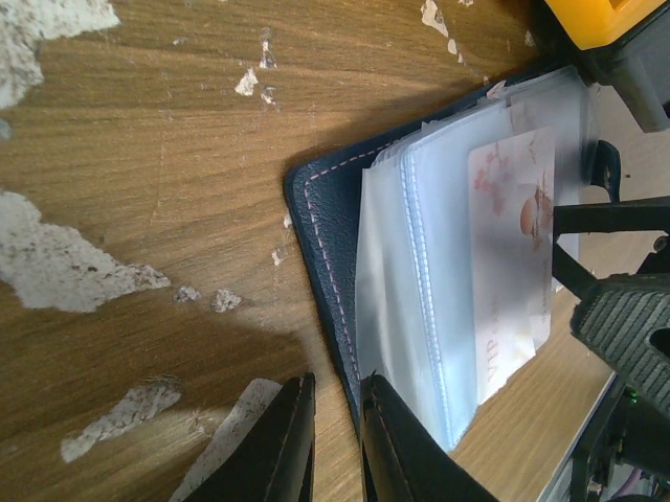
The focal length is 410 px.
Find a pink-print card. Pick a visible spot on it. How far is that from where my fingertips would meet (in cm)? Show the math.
Where the fingertips would meet: pixel (336, 402), depth: about 9.5 cm
Pink-print card: pixel (510, 169), depth: about 12.6 cm
Forward = object depth - fingertip depth = 12.6 - 9.5 = 3.1 cm
Right of the fingertips: about 5.4 cm
Down from the fingertips: about -6.1 cm
Total distance = sqrt(forward^2 + right^2 + down^2) = sqrt(3.1^2 + 5.4^2 + (-6.1)^2) = 8.7 cm
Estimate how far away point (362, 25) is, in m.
0.095
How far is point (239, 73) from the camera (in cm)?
7.5
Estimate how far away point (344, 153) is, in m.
0.093
